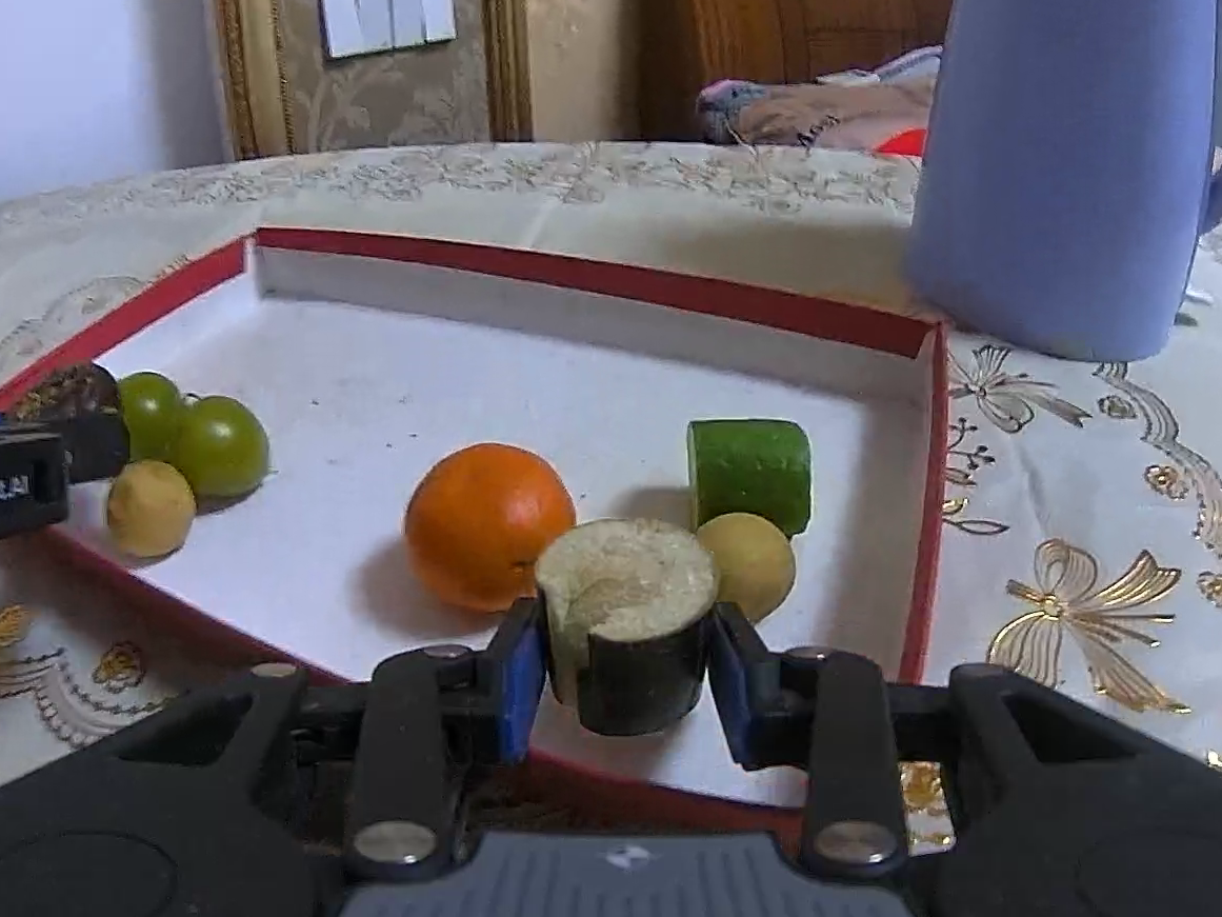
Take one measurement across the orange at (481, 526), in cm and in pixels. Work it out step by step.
Physical size ≈ 4.3 cm
Edge pixels: (438, 600), (527, 451)
Apparent size = √((527 - 438)² + (600 - 451)²) = 174 px
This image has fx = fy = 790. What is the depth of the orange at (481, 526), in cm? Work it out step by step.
Depth = focal length · physical size / apparent size = 790 · 4.3 / 174 = 19.5 cm
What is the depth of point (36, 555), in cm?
20.8
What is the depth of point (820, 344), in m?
0.273
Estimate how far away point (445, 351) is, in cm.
30.8
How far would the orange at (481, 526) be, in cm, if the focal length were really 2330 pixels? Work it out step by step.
Depth = focal length · physical size / apparent size = 2330 · 4.3 / 174 = 57.6 cm
